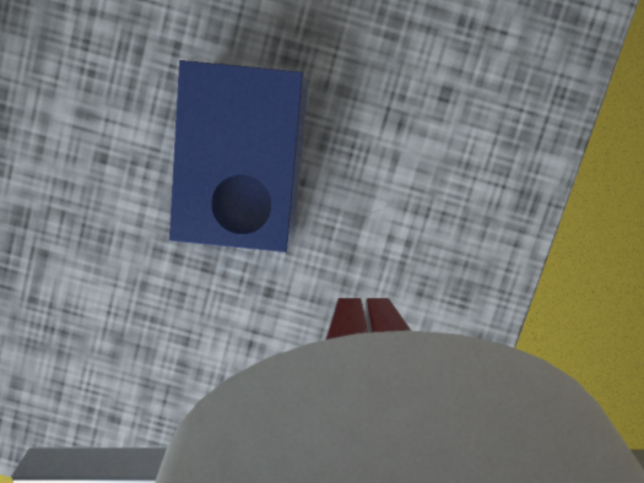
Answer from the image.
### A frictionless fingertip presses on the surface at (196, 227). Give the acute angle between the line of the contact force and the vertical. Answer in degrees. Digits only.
0

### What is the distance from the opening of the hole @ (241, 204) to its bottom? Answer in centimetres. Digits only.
1

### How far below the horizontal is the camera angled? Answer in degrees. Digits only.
79

